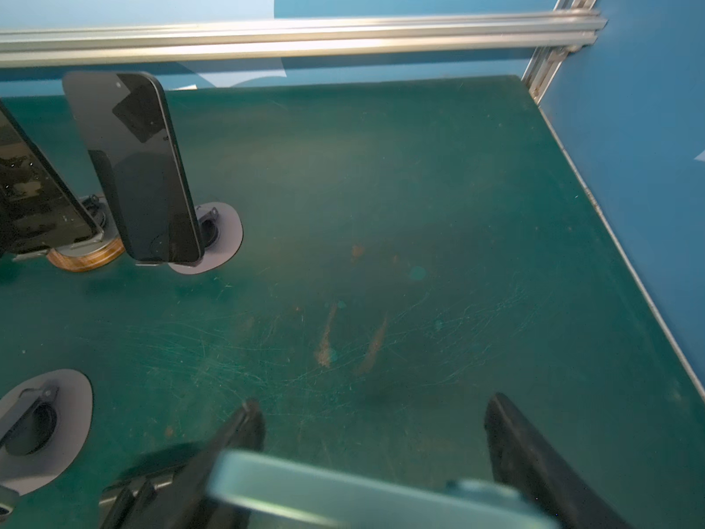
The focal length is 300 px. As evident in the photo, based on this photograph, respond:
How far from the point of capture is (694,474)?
237 mm

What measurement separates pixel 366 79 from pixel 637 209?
407 mm

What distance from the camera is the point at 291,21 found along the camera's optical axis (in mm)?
381

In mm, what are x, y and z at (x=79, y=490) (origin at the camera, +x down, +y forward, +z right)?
(159, 249, -206)

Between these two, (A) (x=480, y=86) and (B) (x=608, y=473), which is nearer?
(B) (x=608, y=473)

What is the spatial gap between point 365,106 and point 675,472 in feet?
1.596

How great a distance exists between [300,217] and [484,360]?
23.7 centimetres

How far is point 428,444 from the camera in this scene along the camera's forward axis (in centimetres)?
25.2

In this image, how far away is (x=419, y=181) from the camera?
36.6cm

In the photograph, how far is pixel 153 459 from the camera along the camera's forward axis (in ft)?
0.837

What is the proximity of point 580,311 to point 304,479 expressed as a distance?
33.6cm

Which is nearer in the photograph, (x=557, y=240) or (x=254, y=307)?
(x=254, y=307)

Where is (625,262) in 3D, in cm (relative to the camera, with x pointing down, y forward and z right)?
(-0.2, 31.4, 30.3)

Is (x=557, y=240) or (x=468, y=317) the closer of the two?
(x=468, y=317)

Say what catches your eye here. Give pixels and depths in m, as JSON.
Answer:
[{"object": "desk", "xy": [399, 206], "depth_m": 0.350}, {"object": "pale bluish phone", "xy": [354, 492], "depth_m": 0.057}]

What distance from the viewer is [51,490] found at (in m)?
0.250

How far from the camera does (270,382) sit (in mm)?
275

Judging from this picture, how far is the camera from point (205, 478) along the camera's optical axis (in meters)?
0.065
